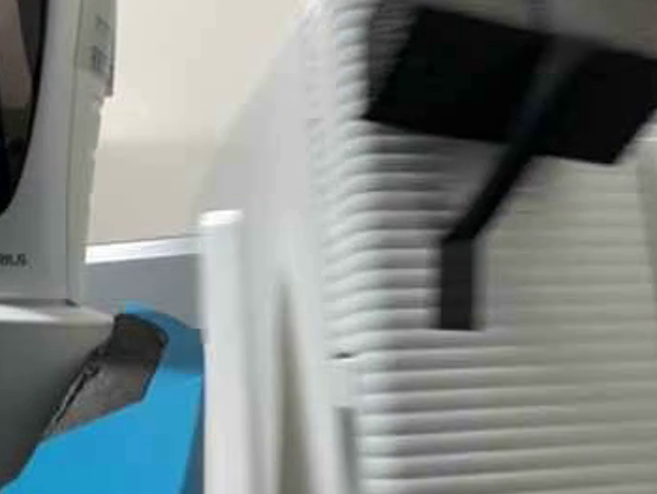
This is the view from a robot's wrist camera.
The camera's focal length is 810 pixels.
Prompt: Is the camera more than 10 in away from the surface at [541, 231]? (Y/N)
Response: Y

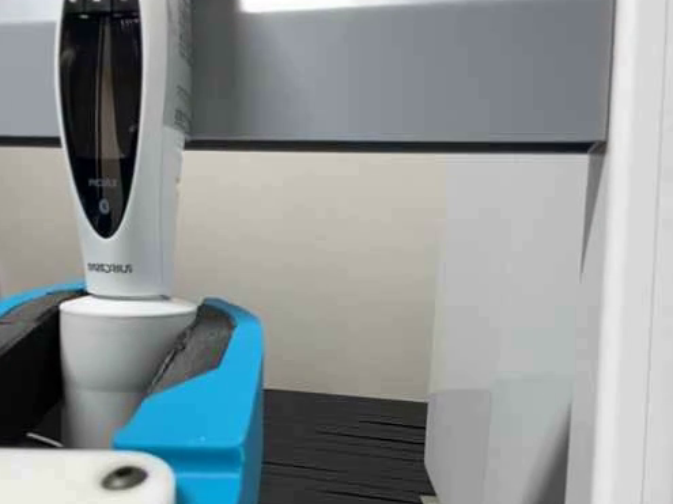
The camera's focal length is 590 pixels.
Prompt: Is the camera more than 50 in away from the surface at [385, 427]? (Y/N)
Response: N

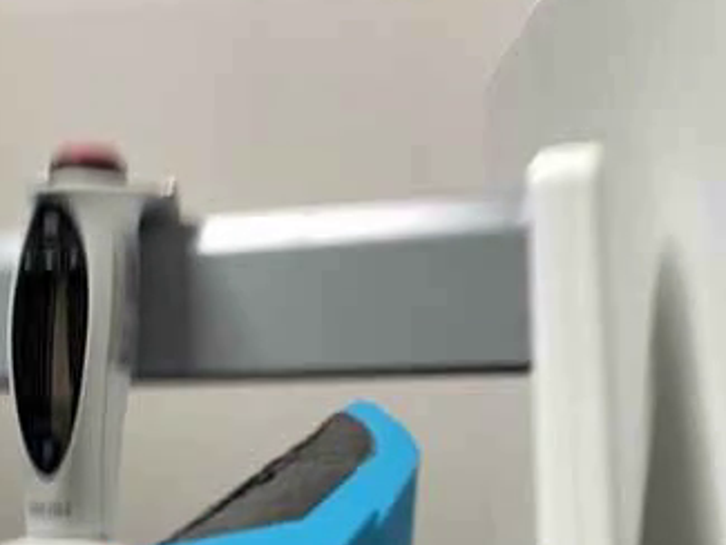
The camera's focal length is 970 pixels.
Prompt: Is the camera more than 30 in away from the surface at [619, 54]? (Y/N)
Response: N

